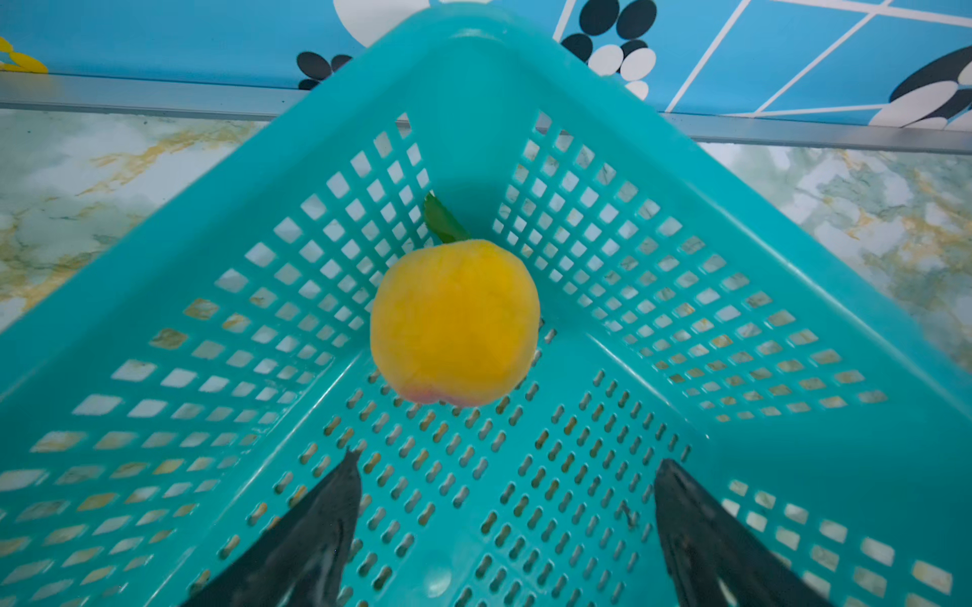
How far should the hand move laterally to line up with the green leaf located at (443, 222)? I need it in metres. Answer in JSON. Count right as positive.
=> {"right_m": -0.031}
How far away along the pointing direction is the green leaf located at (443, 222) from the gripper fingertips? I need it in metres. Answer in JSON.
=> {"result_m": 0.115}
For the green leaf located at (443, 222), give the up-or-down offset from the gripper's boresight in the wrist image. I need it in metres. Answer in JSON. Use signs: + is down.
=> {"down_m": -0.034}
